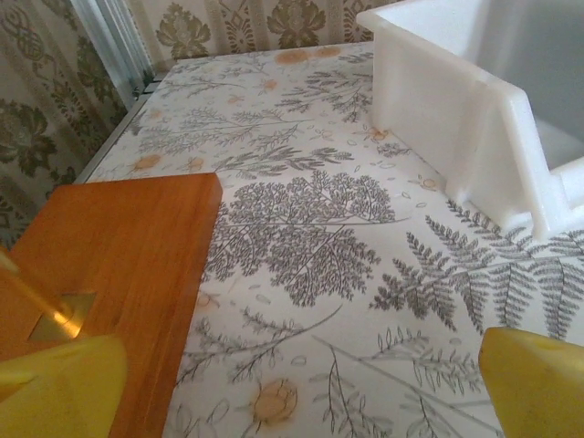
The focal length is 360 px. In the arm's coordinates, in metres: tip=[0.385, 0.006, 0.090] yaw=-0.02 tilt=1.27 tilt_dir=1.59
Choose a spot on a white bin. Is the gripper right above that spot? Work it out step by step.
White bin: at (459, 64)
Going straight down, the gripper lands at: (323, 432)
Error right in the image: about 0.083 m
Error up in the image: about 0.137 m
Image right, in the arm's axes = (cos(yaw), sin(yaw)) = (cos(-0.02), sin(-0.02)) = (1.000, -0.020)
Image up, in the arm's axes = (-sin(yaw), cos(yaw)) = (0.020, 1.000)
Move = error right * image right + error up * image up = 0.083 * (1.000, -0.020) + 0.137 * (0.020, 1.000) = (0.086, 0.135) m
New position = tip + move = (0.385, 0.006) + (0.086, 0.135) = (0.471, 0.141) m
Distance to move = sqrt(0.086^2 + 0.135^2) = 0.160 m
Lined up (within 0.02 m)? 0.160 >= 0.02, so no
